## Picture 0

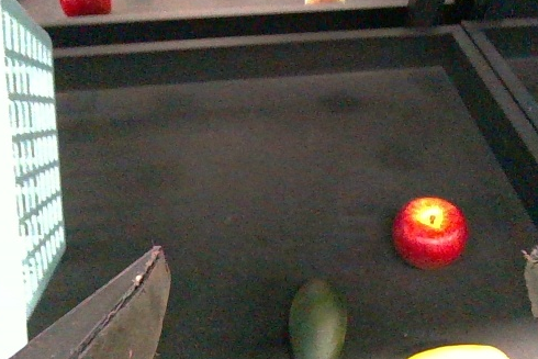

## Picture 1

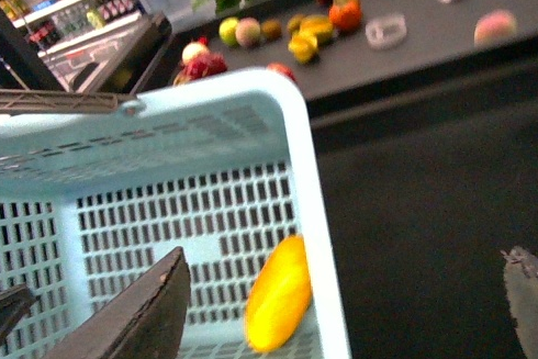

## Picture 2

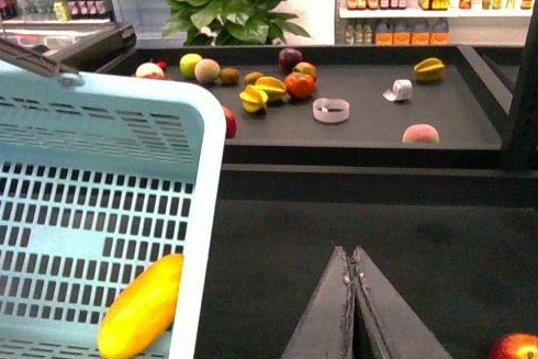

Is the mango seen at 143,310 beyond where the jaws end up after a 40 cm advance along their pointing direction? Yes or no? No
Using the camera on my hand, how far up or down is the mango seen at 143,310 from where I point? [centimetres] 26.6 cm down
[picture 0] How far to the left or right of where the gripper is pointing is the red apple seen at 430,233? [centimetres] 13.0 cm to the right
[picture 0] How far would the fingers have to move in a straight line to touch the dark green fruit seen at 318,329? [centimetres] 33.7 cm
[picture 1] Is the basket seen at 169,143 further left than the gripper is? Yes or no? Yes
